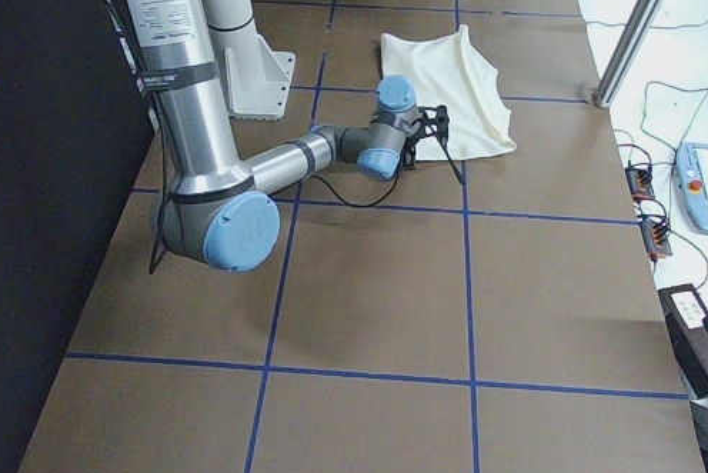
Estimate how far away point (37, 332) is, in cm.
101.5
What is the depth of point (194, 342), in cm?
105.2
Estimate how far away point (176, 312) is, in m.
1.088
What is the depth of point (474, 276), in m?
1.135
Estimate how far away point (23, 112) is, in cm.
92.0
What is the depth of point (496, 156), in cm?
132.3
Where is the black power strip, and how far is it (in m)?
(655, 232), 1.282 m
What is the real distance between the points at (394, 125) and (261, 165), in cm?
26.5
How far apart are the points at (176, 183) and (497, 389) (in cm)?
68.7
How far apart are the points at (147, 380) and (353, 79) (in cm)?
94.2
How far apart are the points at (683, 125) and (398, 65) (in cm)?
85.3
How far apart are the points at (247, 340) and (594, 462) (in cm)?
67.7
